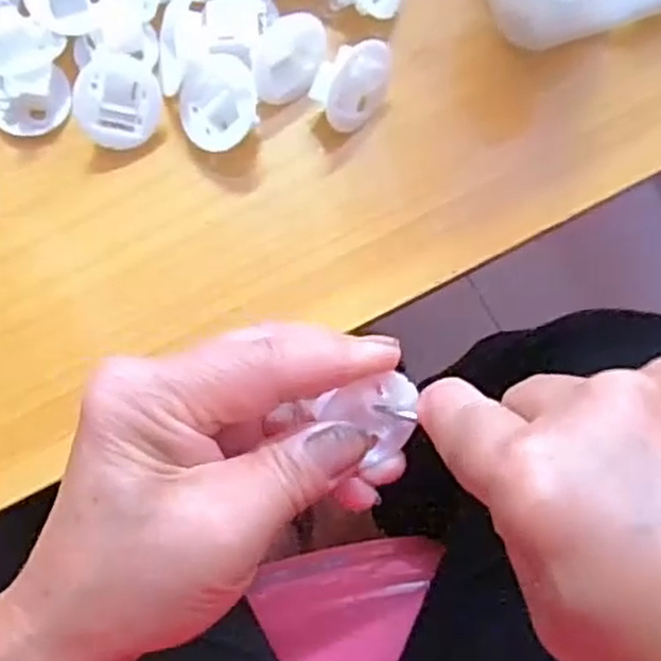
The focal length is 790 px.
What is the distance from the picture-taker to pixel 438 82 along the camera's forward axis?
1.126ft

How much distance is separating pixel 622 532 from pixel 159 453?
108mm

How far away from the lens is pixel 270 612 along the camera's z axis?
0.452m

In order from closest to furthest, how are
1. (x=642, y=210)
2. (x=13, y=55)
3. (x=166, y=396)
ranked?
1. (x=166, y=396)
2. (x=13, y=55)
3. (x=642, y=210)

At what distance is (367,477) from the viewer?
0.803 ft

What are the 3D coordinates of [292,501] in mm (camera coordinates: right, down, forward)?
(-11, 47, 211)

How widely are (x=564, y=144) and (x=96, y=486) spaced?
9.32 inches

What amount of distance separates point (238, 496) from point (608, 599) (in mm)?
89

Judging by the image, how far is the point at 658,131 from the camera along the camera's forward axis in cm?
33.7

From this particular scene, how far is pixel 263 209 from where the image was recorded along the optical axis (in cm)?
32.4

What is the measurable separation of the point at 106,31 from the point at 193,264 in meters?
0.093

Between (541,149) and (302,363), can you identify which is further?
(541,149)

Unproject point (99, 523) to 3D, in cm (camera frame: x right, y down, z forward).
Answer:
(-5.8, 4.8, 18.7)

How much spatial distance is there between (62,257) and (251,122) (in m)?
0.090

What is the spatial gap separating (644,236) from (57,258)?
734 mm

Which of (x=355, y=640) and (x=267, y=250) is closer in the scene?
(x=267, y=250)

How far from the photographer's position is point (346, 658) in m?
0.447

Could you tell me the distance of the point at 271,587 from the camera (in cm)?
45.4

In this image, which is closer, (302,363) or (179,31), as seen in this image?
(302,363)

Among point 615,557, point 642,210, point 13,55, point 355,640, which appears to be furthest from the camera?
point 642,210

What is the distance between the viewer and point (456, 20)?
0.355 m

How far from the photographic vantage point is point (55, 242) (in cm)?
31.1

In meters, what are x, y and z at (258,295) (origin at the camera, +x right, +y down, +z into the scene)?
(-0.030, -0.013, 0.317)
